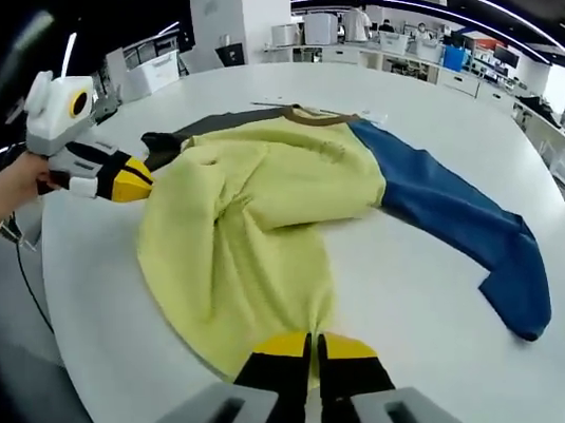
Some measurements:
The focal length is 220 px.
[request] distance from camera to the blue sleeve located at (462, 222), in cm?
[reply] 17.4 centimeters
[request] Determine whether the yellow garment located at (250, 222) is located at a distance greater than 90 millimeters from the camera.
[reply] yep
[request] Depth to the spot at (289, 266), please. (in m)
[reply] 0.153 meters
